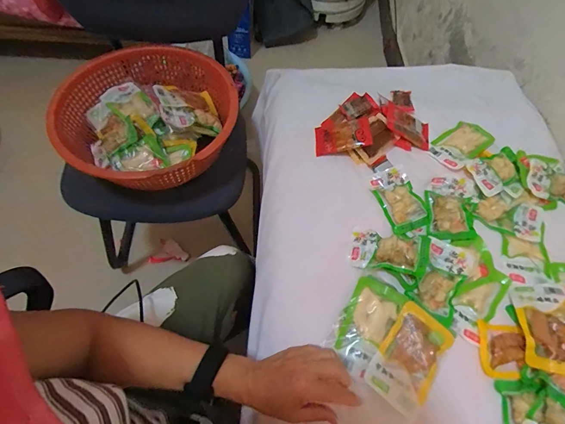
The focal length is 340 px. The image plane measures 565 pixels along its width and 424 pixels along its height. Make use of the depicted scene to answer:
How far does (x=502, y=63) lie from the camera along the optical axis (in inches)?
34.29

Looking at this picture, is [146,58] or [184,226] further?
[184,226]

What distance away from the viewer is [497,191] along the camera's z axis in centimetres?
61.5

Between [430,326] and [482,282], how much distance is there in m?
0.127

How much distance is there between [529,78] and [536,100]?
0.214 feet

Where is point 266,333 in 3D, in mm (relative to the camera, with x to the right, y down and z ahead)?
(-26, 194, 536)

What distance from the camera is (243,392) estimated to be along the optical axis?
0.396m

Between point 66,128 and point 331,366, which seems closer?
point 331,366

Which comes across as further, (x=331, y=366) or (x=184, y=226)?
(x=184, y=226)

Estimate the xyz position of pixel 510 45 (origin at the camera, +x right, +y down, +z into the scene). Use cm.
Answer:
(57.7, -42.0, 84.9)

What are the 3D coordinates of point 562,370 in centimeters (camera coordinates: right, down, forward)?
(38.9, 22.0, 46.6)

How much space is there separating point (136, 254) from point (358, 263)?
825 millimetres

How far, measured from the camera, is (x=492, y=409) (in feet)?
1.532

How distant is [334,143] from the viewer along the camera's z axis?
0.651m

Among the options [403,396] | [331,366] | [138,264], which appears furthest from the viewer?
[138,264]

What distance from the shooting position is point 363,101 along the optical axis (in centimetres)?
68.1

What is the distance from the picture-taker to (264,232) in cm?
60.6

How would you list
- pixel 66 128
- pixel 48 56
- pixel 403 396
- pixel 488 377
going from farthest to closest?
pixel 48 56 → pixel 66 128 → pixel 488 377 → pixel 403 396

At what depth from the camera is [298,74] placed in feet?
2.423

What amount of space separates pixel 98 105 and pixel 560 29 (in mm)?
1022

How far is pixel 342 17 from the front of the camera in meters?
1.654

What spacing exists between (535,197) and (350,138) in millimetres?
363

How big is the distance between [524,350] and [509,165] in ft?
1.099
